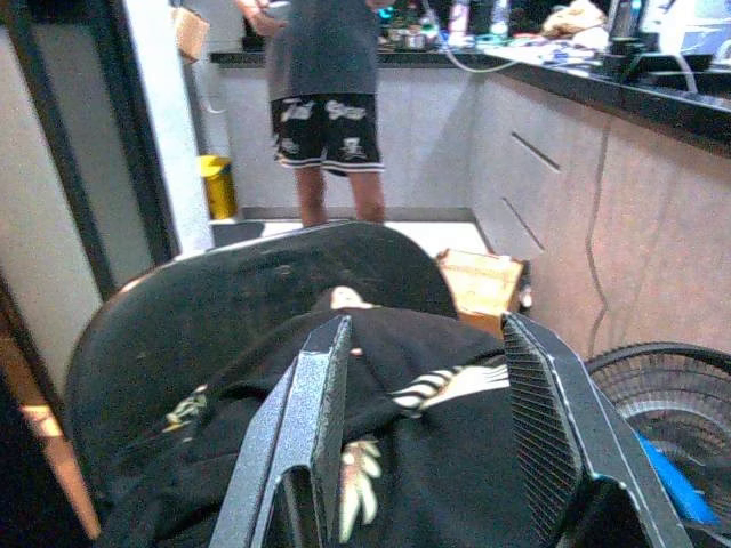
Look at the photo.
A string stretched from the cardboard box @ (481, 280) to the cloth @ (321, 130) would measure 0.6 meters.
